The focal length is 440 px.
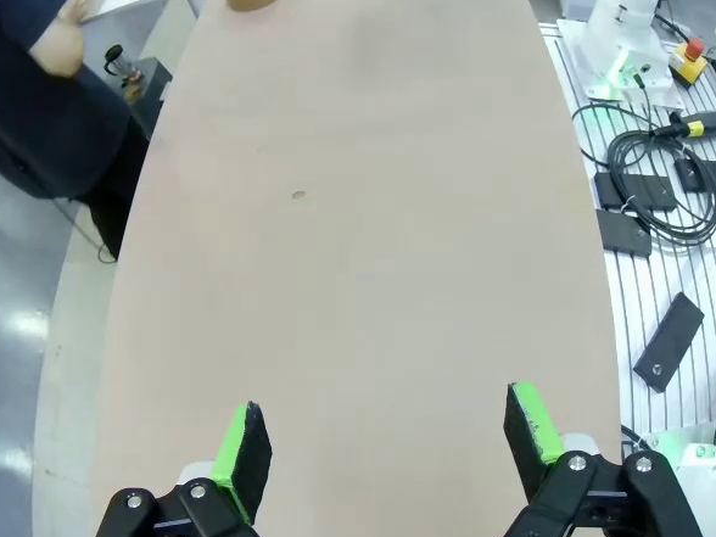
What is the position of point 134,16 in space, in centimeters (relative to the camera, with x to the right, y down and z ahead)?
(-142.6, -162.8, 224.6)

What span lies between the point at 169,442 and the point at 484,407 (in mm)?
337

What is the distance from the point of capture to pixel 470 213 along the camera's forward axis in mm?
485

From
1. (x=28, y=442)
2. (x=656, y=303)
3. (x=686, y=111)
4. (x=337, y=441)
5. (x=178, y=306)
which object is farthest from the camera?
(x=28, y=442)

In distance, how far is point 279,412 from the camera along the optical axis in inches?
16.93

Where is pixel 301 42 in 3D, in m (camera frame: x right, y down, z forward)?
(-0.088, -0.358, 0.630)

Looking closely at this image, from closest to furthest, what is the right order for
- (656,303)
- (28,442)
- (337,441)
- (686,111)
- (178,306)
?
(337,441)
(178,306)
(656,303)
(686,111)
(28,442)

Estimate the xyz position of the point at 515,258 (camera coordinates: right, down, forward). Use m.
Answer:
(0.172, -0.011, 0.461)

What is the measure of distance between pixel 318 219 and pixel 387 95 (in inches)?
8.13

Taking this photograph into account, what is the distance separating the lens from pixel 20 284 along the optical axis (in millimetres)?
1606

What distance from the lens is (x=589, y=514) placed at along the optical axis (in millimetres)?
80

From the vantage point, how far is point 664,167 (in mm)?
637

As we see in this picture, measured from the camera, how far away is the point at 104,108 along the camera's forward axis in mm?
787

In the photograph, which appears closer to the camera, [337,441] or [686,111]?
[337,441]

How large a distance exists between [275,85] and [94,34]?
2648mm

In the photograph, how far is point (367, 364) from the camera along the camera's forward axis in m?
0.44

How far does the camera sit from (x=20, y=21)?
0.48 m

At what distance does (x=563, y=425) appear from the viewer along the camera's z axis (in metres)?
0.39

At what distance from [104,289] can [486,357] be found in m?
1.57

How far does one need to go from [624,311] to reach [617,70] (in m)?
0.46

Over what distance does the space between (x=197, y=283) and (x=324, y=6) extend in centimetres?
51.0

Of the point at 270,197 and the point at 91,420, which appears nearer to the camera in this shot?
the point at 270,197
